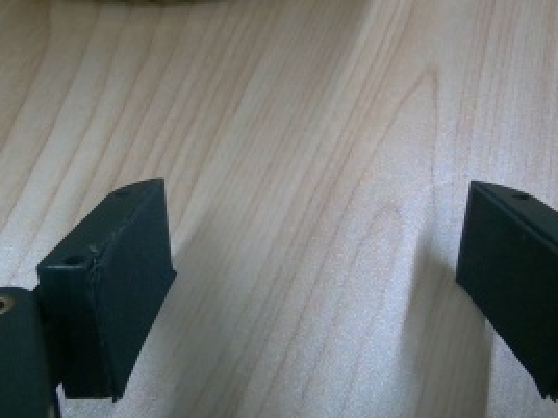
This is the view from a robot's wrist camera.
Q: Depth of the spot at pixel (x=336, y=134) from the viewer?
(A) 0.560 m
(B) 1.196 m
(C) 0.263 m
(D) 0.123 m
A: (D) 0.123 m
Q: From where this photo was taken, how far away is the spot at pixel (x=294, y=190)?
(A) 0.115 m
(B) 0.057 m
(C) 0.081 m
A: (A) 0.115 m
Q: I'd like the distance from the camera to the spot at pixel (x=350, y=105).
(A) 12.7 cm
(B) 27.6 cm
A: (A) 12.7 cm
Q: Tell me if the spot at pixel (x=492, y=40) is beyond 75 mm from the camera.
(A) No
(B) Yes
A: (B) Yes
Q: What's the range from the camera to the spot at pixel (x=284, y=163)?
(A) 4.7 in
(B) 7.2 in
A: (A) 4.7 in
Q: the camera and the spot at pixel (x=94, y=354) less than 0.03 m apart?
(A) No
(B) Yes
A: (A) No
